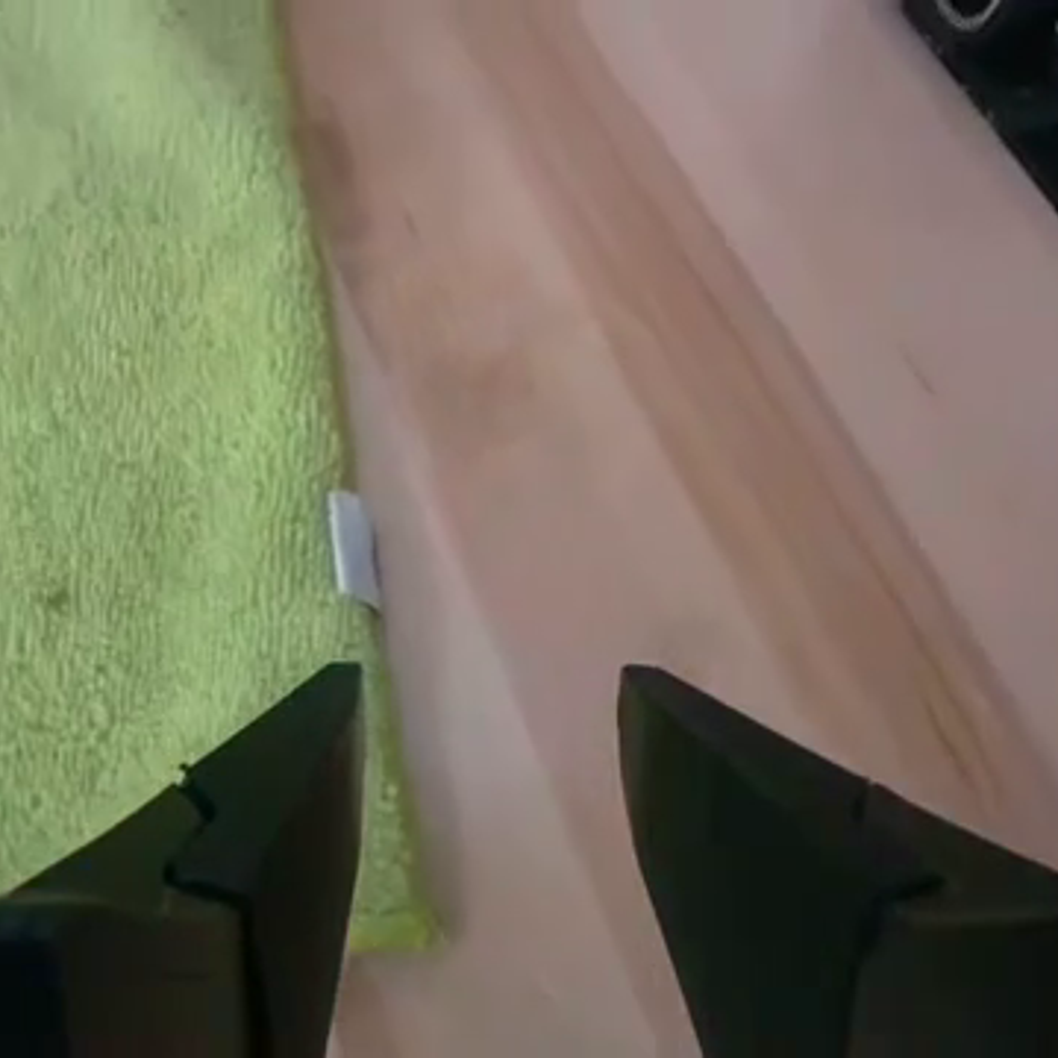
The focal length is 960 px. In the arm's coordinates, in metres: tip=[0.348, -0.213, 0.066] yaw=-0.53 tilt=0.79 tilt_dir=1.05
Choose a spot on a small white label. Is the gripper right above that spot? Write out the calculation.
Small white label: at (357, 551)
Spot straight below the gripper: (471, 789)
Gap right in the picture ≈ -0.019 m
Gap up in the picture ≈ 0.041 m
Picture right, in the arm's axes = (cos(yaw), sin(yaw)) = (cos(-0.53), sin(-0.53)) = (0.863, -0.506)
Picture up, in the arm's axes = (-sin(yaw), cos(yaw)) = (0.506, 0.863)
Move = gap right · picture right + gap up · picture up = -0.019 · (0.863, -0.506) + 0.041 · (0.506, 0.863) = (0.004, 0.045) m
Goal = tip + move = (0.348, -0.213) + (0.004, 0.045) = (0.352, -0.168) m
Distance to move = √(0.004² + 0.045²) = 0.045 m
Lined up (within 0.02 m)? 0.045 ≥ 0.02, so no
